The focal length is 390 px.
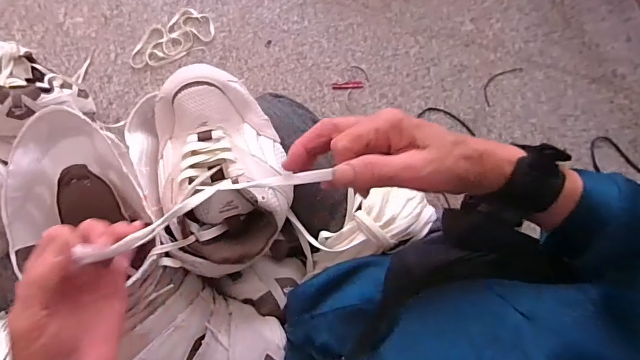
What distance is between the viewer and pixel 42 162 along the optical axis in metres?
0.39

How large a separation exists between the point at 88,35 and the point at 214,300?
0.79 metres

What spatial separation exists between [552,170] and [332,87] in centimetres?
66.4

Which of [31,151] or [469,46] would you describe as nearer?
[31,151]

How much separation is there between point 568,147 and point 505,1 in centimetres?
37.0

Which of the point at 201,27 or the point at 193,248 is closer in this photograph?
the point at 193,248

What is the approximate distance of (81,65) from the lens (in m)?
0.88

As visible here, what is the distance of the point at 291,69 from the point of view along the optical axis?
91.5 cm

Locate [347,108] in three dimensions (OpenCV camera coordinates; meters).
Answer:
(0.059, -0.168, 0.912)

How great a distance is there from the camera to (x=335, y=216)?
0.47 m

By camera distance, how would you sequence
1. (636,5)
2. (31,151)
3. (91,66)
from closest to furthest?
(31,151) < (91,66) < (636,5)

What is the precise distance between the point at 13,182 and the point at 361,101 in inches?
27.81

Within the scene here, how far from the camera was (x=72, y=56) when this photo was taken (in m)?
0.87

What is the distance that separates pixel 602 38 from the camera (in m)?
0.96

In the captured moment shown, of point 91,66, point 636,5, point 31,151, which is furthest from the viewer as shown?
point 636,5

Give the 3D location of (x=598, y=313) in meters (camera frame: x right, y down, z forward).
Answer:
(0.168, 0.081, 0.267)

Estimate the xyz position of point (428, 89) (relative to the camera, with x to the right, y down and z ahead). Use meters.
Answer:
(0.247, -0.211, 0.926)

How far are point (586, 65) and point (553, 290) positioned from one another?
85.3cm

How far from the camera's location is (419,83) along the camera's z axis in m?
0.93

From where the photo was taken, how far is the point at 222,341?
1.352 ft

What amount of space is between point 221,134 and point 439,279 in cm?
25.0

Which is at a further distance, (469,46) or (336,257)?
(469,46)

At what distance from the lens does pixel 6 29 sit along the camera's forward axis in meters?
0.86
